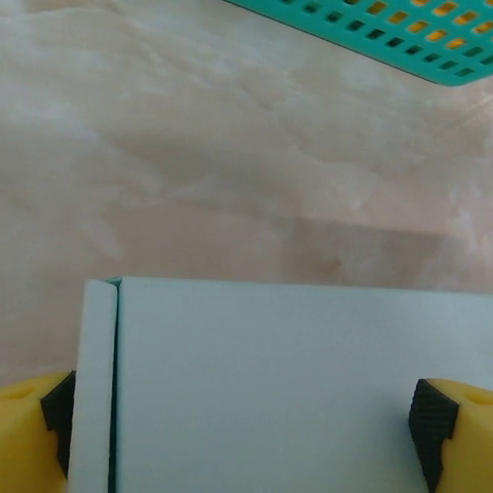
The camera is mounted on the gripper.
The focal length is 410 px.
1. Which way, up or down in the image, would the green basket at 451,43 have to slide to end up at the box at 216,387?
down
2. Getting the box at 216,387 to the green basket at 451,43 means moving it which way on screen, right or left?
right
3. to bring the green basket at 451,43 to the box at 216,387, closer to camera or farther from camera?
closer
